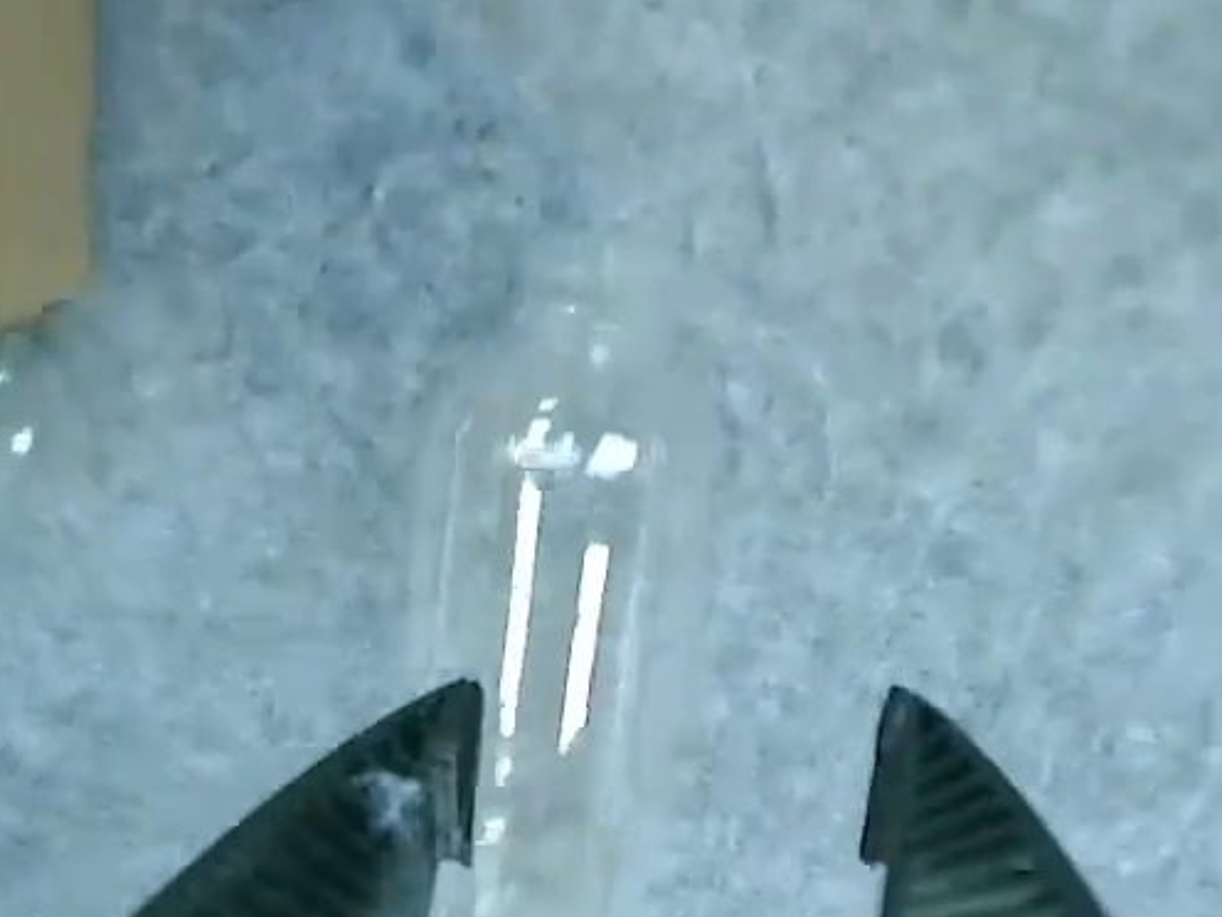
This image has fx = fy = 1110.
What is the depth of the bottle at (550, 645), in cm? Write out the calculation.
True span ≈ 4.9 cm
Endpoints: (412, 636), (697, 655)
Span in the image = sqrt((697 - 412)^2 + (655 - 636)^2) = 286 px
Depth = focal length * true span / span in the image = 1110 * 4.9 / 286 = 19.0 cm
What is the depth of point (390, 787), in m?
0.11
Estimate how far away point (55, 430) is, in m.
0.18
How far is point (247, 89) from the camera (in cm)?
16.1
